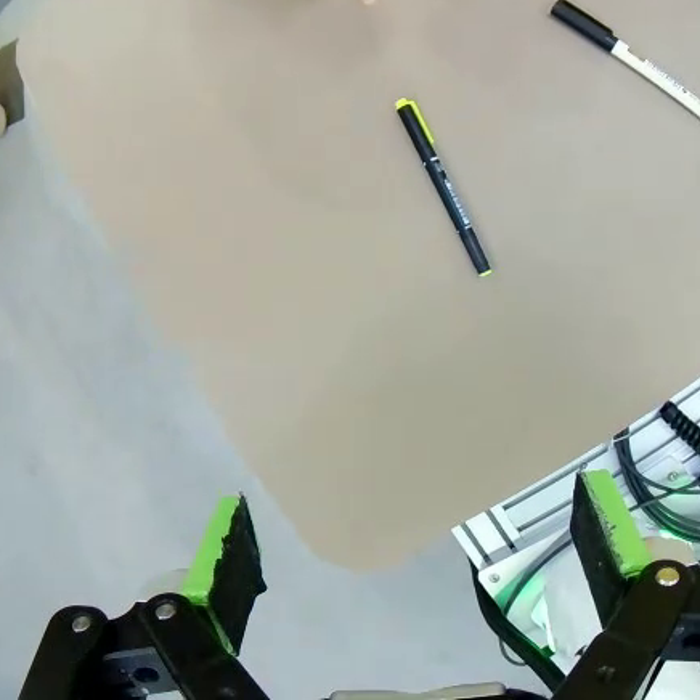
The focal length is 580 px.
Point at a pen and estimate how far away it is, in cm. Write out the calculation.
Location: (410, 113)
Edges: (402, 98), (489, 273)
Apparent size = sqrt((489 - 402)^2 + (273 - 98)^2) = 195 px
Real size: about 13.4 cm
Distance = focal length * real size / apparent size = 580 * 13.4 / 195 = 39.9 cm
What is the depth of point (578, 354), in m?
0.387
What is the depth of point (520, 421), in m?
0.401
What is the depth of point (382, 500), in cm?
43.0
